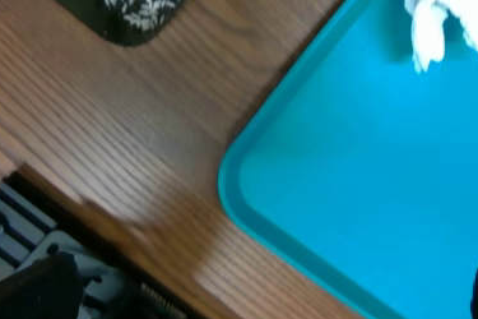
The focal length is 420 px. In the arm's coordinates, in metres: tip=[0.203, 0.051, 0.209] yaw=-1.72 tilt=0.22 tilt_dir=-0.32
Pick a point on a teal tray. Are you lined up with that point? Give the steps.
Teal tray: pixel (394, 183)
Where the gripper would land: (265, 107)
Error right in the image: about 0.101 m
Error up in the image: about -0.061 m
Image right, in the arm's axes = (cos(yaw), sin(yaw)) = (cos(-1.72), sin(-1.72)) = (-0.149, -0.989)
Image up, in the arm's axes = (-sin(yaw), cos(yaw)) = (0.989, -0.149)
Move = error right * image right + error up * image up = 0.101 * (-0.149, -0.989) + (-0.061) * (0.989, -0.149) = (-0.075, -0.091) m
Goal = tip + move = (0.203, 0.051) + (-0.075, -0.091) = (0.128, -0.040) m
Length of the move = sqrt((-0.075)^2 + (-0.091)^2) = 0.118 m
Lined up (within 0.02 m)? 0.118 >= 0.02, so no
